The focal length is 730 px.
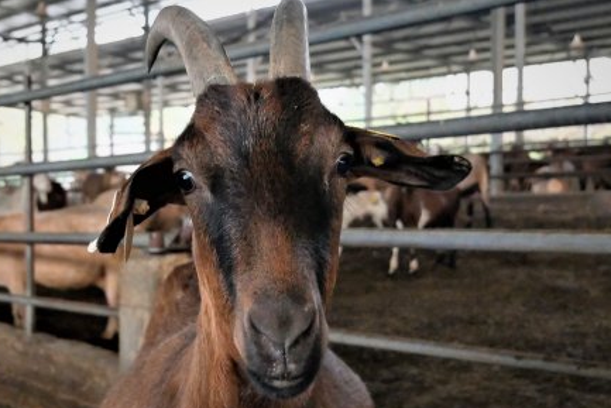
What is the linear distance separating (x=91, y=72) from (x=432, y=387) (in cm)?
1329

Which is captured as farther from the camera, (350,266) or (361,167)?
(350,266)

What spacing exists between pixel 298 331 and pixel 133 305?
96.3 inches

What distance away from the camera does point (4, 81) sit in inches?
1352

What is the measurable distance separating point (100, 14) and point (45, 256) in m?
18.7

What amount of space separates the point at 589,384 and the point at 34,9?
22.9 metres

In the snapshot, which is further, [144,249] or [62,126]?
[62,126]

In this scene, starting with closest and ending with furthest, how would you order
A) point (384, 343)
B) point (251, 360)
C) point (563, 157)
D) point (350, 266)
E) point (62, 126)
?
point (251, 360) < point (384, 343) < point (350, 266) < point (563, 157) < point (62, 126)

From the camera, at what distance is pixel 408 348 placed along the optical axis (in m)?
2.80

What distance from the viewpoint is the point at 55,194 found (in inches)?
511

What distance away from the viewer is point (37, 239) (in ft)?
13.0

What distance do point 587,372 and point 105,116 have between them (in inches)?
1740

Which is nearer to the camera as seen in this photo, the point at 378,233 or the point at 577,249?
the point at 577,249

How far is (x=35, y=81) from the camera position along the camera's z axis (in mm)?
28508

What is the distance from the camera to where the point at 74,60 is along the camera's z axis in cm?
2938

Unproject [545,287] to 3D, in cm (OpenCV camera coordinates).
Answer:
(233, 81, 732)

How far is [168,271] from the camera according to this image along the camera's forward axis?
11.7 ft

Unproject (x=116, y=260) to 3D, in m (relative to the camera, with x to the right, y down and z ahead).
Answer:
(-1.53, 0.46, 5.81)

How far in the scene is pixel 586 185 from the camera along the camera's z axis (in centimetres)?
1520

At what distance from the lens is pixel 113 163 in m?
3.43

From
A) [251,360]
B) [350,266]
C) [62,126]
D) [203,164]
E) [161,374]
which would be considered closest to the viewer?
[251,360]

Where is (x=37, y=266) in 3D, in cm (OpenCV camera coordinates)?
(-235, 54, 626)

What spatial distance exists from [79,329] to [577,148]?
44.4 ft
